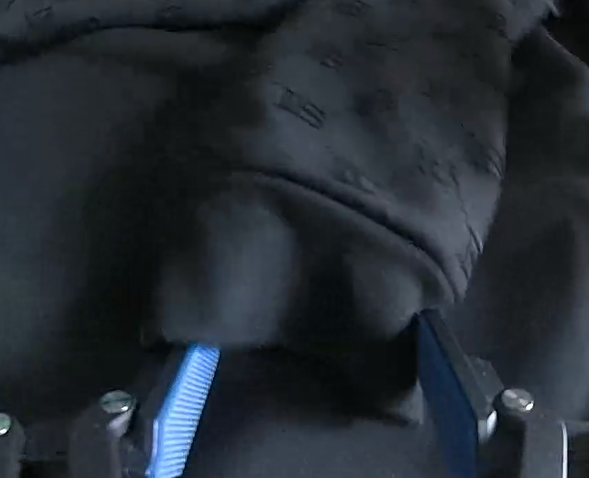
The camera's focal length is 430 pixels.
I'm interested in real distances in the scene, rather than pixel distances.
Q: Tell me how far it is between pixel column 279, row 16 and pixel column 573, row 136.
A: 15.3 centimeters
Q: How far back from the lens is pixel column 279, row 16?
A: 18.0 centimeters
Q: How far away does pixel column 527, row 408 sit from the point where this was shot?
A: 6.9 centimeters
Q: Which is the more faraway one, pixel column 573, row 136 or pixel column 584, row 340?
A: pixel column 573, row 136
